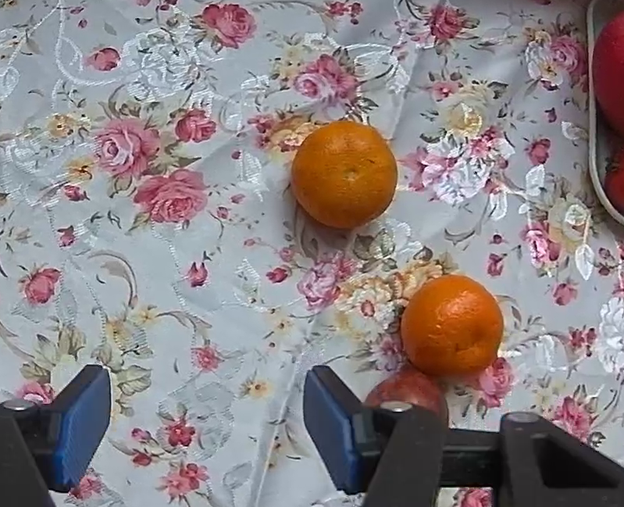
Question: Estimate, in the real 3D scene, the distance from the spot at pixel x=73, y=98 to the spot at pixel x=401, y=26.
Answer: 164 millimeters.

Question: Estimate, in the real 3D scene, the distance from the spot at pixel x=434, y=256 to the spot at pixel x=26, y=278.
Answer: 178 millimeters.

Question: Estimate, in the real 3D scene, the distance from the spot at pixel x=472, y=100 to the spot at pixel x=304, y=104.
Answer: 88 millimeters.

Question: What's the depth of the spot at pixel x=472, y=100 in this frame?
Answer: 278 millimeters.

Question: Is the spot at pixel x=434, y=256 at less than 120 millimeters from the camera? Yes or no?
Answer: No.

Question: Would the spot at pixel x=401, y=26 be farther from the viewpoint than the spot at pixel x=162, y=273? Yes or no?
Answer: Yes.

